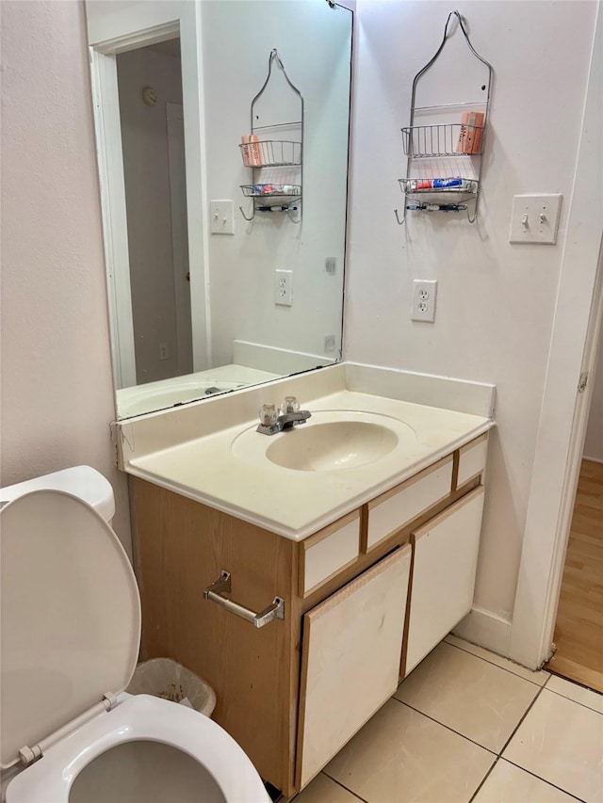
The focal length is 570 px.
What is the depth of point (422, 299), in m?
1.756
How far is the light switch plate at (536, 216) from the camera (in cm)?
151.2
